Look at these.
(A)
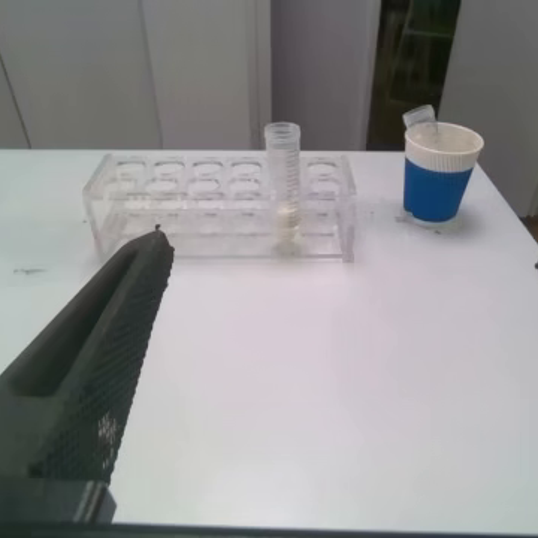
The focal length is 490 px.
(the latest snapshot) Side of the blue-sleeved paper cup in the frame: right.
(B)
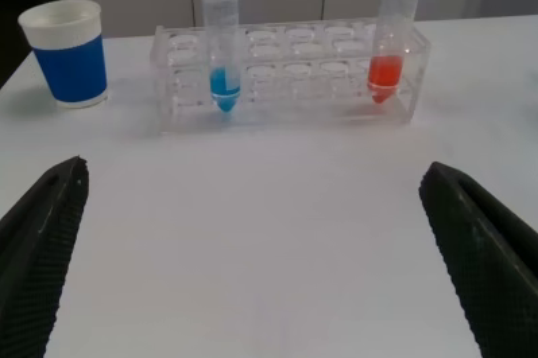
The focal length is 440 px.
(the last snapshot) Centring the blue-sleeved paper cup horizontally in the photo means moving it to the right.
